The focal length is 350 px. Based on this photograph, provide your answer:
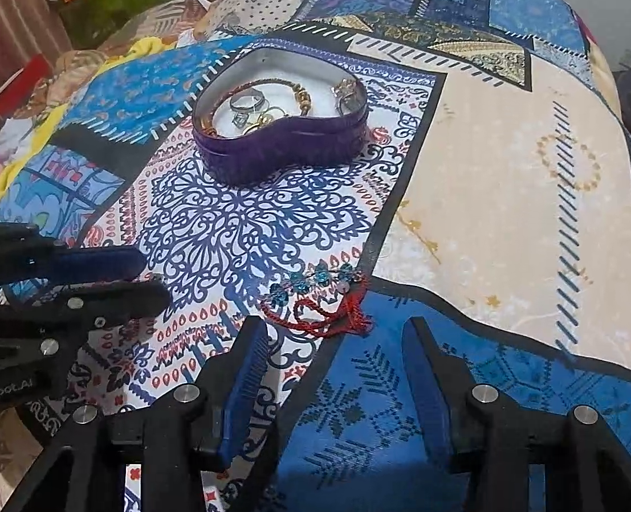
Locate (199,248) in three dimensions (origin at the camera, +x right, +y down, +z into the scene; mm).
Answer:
(-57, -3, 168)

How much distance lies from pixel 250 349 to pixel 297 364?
2.7 cm

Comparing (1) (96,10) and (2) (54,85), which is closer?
(2) (54,85)

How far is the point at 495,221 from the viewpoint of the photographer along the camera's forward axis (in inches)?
6.71

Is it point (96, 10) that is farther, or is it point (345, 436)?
point (96, 10)

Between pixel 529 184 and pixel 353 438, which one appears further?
pixel 529 184

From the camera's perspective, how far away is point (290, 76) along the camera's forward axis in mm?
212

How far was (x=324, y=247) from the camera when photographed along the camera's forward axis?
0.515 feet

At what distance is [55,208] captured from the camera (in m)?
0.202

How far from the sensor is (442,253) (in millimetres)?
160

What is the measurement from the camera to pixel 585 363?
0.121m

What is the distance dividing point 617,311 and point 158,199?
10.55 inches

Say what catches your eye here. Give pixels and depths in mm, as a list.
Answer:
- patchwork bedspread (485, 181): 186 mm

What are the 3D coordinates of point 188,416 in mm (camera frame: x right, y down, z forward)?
(-30, 38, 73)

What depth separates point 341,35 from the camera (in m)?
0.264

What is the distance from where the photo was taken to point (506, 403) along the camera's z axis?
0.070m

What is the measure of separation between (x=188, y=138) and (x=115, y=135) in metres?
0.072

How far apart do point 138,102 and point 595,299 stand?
36.6cm
